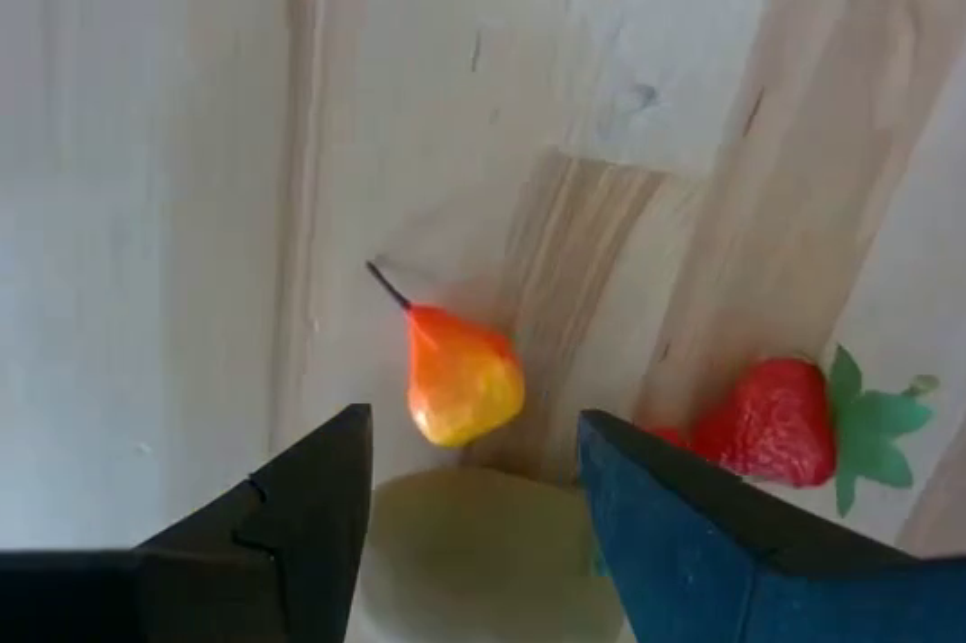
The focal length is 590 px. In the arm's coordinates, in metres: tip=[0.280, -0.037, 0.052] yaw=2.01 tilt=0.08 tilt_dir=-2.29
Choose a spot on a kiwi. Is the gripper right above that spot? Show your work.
Kiwi: pixel (473, 543)
Where the gripper would land: (472, 395)
Offset right in the picture ≈ 0.000 m
Offset up in the picture ≈ -0.033 m
Picture right, in the arm's axes = (cos(yaw), sin(yaw)) = (cos(2.01), sin(2.01)) = (-0.425, 0.905)
Picture up, in the arm's axes = (-sin(yaw), cos(yaw)) = (-0.905, -0.425)
Move = offset right × picture right + offset up × picture up = 0.000 × (-0.425, 0.905) + (-0.033) × (-0.905, -0.425) = (0.030, 0.014) m
Goal = tip + move = (0.280, -0.037) + (0.030, 0.014) = (0.310, -0.023) m
Distance to move = √(0.030² + 0.014²) = 0.033 m
Lined up (within 0.02 m)? 0.033 ≥ 0.02, so no
